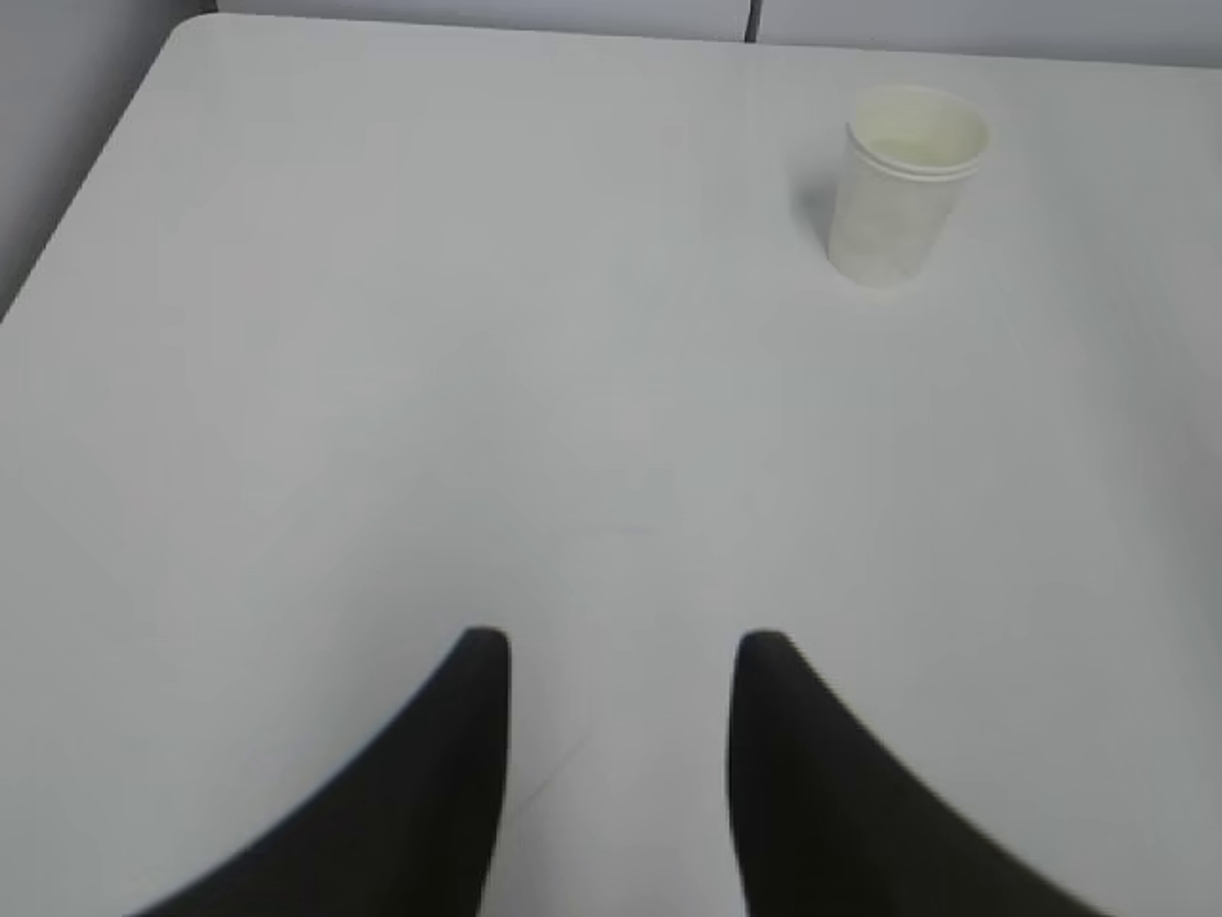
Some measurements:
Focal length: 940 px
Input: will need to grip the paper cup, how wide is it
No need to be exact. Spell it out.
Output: six centimetres
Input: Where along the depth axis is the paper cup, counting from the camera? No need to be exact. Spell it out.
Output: forty-nine centimetres
